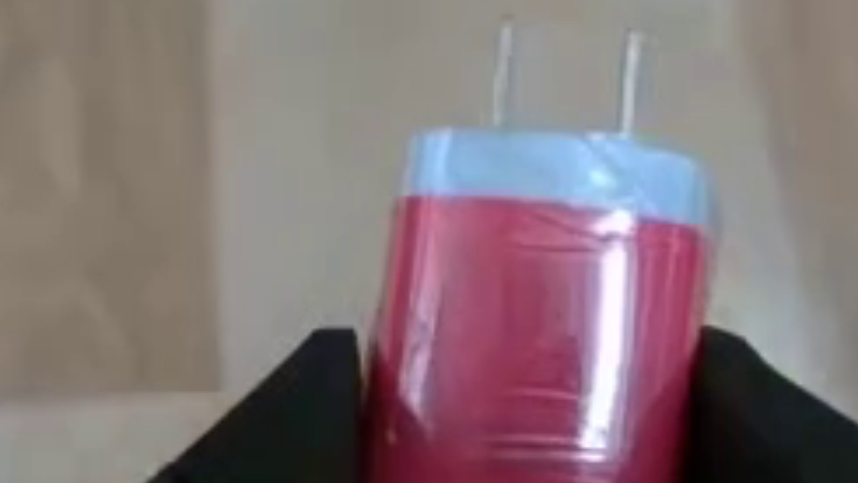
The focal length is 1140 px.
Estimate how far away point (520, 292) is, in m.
0.093
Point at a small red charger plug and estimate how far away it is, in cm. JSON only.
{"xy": [555, 222], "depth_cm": 9.5}
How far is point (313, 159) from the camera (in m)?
0.177
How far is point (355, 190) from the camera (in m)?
0.176
